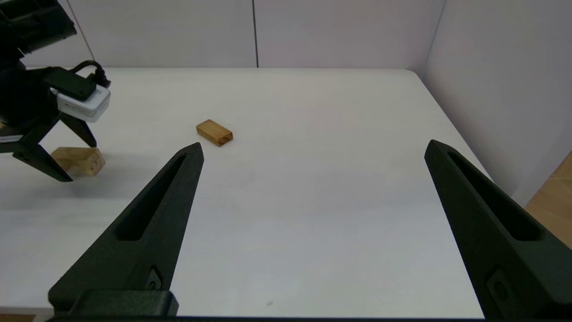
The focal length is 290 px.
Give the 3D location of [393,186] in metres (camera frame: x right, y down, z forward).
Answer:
(0.136, 0.029, 0.365)

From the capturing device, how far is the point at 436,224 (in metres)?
0.318

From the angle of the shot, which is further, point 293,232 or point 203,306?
point 293,232

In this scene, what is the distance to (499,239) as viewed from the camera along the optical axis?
7.7cm

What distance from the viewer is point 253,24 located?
1.997ft

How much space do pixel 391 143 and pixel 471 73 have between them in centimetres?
20.1

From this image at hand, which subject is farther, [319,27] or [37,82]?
[319,27]

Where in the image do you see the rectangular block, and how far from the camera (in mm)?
[214,132], 446 mm

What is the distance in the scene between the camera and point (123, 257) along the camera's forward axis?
6.9 centimetres

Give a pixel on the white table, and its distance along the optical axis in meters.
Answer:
[313, 214], 0.331 meters

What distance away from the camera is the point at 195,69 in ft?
2.231

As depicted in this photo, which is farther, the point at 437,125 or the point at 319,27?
the point at 319,27

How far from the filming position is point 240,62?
2.185ft

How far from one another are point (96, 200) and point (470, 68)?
0.600 m

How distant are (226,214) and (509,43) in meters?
0.450

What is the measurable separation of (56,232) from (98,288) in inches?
13.09

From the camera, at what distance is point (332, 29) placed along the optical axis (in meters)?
0.606

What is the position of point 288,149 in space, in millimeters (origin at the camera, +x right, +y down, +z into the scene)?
(4, -21, 429)

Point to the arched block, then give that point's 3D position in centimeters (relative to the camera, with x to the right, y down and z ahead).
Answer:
[78, 159], at (-26.9, -0.5, 37.0)

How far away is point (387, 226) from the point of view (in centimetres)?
31.6
